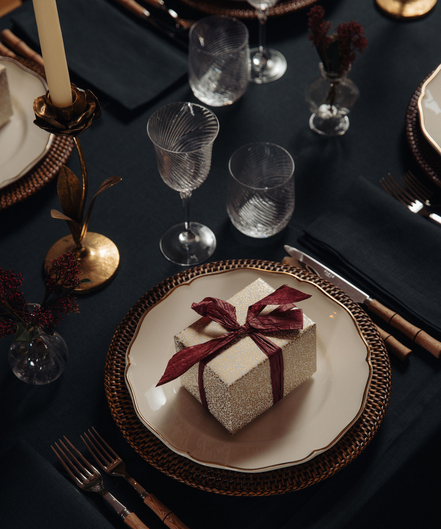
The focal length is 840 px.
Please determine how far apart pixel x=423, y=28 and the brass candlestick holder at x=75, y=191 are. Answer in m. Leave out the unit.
0.701
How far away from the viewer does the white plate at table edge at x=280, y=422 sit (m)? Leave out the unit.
0.929
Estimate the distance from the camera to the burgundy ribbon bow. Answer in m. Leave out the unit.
0.912
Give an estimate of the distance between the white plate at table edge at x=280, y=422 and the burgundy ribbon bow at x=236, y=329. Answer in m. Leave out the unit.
0.116
